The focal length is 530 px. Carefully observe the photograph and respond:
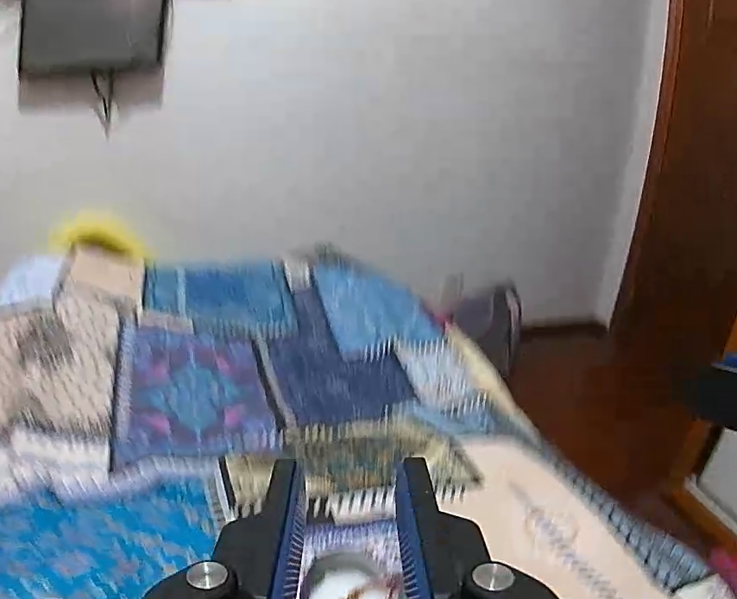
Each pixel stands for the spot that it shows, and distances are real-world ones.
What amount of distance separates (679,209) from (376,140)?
1.240m

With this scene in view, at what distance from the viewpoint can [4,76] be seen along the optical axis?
1096mm

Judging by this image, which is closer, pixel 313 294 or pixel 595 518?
pixel 595 518

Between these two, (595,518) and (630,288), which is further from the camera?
(630,288)

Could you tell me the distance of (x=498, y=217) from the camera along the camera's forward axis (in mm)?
1910

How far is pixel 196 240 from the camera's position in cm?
151.2

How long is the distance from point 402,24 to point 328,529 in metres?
1.513

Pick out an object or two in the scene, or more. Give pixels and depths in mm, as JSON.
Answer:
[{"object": "patchwork bedspread", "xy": [215, 391], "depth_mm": 644}, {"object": "wooden wardrobe", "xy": [733, 132], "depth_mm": 1566}]

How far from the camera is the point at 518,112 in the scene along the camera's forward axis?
5.791 feet

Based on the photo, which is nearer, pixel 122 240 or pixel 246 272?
pixel 246 272

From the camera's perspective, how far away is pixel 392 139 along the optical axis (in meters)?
1.631

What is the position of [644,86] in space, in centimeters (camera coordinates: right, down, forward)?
(118.0, -93.3, 193.0)

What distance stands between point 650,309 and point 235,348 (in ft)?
6.140

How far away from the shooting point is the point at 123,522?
39.1cm

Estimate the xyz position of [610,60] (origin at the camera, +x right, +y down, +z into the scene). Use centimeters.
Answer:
(97.0, -97.5, 182.4)

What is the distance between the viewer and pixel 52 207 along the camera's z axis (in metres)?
1.292

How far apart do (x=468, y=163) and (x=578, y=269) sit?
78.0 centimetres

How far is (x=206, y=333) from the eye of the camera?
0.746 m
